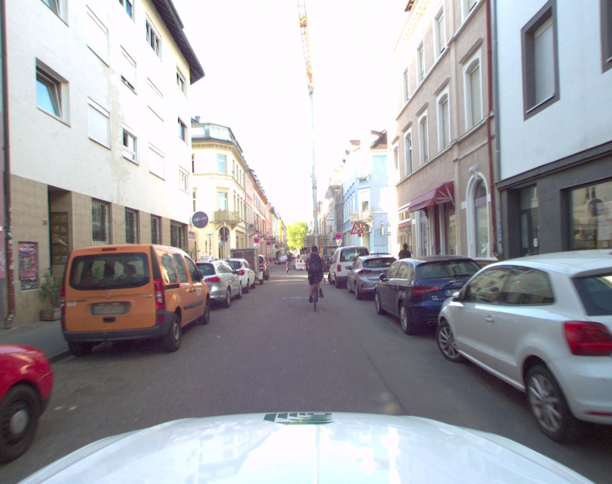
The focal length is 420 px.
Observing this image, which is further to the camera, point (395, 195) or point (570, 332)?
point (395, 195)

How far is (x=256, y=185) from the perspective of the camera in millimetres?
60684

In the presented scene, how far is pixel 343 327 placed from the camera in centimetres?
876

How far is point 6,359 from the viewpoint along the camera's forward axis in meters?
3.19

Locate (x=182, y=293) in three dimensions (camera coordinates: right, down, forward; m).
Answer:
(-2.23, 0.92, 7.38)

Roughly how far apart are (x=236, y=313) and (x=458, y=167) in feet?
30.0

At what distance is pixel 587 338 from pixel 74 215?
473 inches

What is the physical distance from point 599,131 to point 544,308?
6.20 metres

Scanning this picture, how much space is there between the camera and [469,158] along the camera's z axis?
13957 mm

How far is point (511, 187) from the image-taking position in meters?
11.3

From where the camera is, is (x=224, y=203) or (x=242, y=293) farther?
(x=224, y=203)

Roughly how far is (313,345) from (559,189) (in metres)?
6.35

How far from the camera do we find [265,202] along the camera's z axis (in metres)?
79.2

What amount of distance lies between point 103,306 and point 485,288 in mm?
5403

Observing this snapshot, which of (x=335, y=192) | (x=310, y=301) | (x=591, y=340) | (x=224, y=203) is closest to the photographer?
(x=591, y=340)

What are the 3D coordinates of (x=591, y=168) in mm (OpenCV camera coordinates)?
(5419, -1364, 8167)

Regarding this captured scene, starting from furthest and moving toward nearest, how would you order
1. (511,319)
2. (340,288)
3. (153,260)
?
(340,288)
(153,260)
(511,319)

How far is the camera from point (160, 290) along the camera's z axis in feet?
21.1

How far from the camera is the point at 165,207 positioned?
19.5 meters

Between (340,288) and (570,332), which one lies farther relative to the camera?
(340,288)

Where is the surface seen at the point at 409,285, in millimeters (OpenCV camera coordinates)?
(1887, 812, 7733)

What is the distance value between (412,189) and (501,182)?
9189mm

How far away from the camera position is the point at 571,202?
30.1 feet
